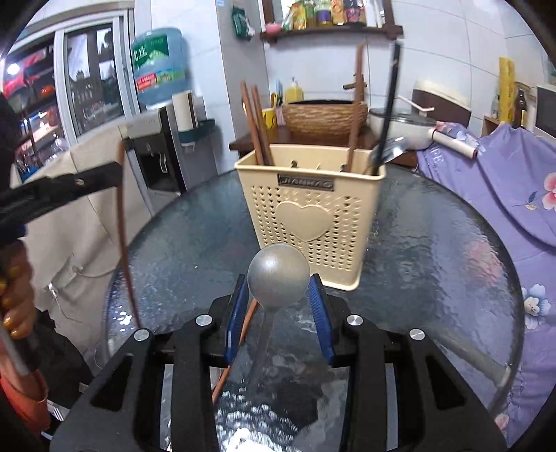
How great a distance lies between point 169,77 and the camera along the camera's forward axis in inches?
27.21

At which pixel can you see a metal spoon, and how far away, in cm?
(278,274), 11.8 cm

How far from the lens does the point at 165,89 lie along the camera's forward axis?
2.368ft

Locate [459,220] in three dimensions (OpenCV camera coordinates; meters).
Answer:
(0.378, -0.009, 0.327)

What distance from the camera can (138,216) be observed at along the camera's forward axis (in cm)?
103.5

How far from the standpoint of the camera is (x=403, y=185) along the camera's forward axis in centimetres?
45.9

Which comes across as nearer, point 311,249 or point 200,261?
point 311,249

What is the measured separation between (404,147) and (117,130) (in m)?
1.205

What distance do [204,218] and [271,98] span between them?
1005mm

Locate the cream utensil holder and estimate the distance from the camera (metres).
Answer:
[309, 212], 0.202 metres

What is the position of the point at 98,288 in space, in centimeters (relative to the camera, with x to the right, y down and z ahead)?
(-96.9, 34.5, 81.4)

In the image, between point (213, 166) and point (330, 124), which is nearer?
point (330, 124)

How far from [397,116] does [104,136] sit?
4.251 feet

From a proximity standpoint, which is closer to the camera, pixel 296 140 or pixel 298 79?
pixel 296 140

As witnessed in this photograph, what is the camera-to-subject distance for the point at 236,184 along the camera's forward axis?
0.542 m

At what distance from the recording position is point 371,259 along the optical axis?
0.947 feet

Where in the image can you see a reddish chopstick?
(248,317)

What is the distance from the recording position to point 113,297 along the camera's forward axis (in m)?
0.266

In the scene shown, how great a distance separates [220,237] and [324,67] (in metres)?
1.088

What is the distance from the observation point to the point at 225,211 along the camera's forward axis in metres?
0.438

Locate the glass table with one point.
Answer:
(434, 243)
